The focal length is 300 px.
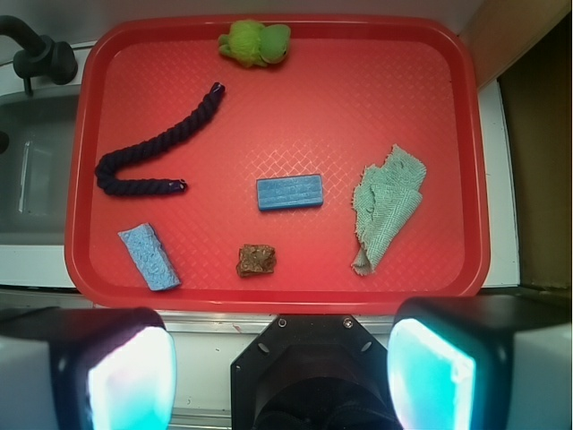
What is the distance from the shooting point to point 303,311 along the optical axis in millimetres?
275

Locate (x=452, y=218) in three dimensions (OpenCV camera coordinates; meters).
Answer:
(0.182, -0.001, 0.291)

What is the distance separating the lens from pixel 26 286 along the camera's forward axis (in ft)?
1.019

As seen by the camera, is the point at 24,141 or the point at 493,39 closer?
the point at 493,39

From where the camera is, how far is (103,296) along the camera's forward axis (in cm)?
28.0

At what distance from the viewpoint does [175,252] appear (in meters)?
0.296

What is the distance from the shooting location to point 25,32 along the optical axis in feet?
0.859

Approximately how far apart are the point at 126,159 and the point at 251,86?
151 millimetres

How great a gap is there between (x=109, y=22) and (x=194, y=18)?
10.1cm

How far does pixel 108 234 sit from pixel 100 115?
13.3 centimetres

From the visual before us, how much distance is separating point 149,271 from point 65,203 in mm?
138

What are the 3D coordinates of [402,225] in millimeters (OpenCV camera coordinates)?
(122, 6, 273)

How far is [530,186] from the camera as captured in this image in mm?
274

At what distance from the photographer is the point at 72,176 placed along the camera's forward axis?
0.962 ft

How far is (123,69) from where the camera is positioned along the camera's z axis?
321 millimetres
